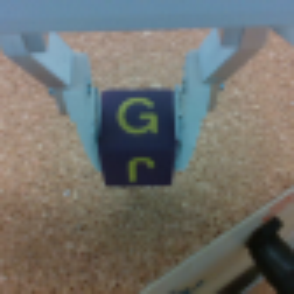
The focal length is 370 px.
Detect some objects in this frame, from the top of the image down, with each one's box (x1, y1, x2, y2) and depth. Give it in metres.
1. white board: [140, 189, 294, 294], 0.315 m
2. black plastic handle: [248, 217, 294, 294], 0.279 m

